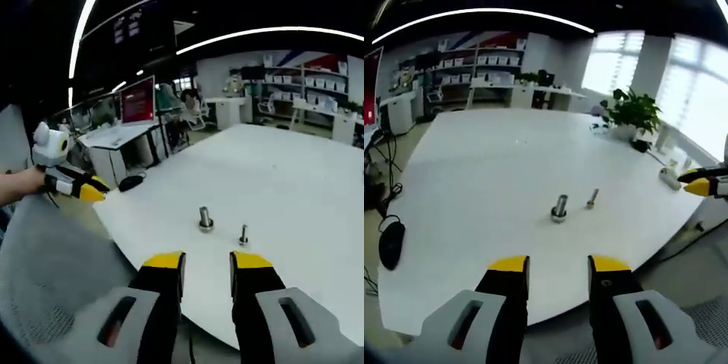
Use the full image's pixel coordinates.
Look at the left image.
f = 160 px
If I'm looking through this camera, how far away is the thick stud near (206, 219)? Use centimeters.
Close to 36.5 centimeters.
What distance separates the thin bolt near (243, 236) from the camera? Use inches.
Looks like 12.2 inches.
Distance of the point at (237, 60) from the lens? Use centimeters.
About 407.1 centimeters from the camera.
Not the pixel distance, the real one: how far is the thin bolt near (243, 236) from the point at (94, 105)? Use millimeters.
I'd say 5164 millimeters.
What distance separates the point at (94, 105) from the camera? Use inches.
Approximately 154.6 inches.
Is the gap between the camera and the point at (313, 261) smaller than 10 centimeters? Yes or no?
No.
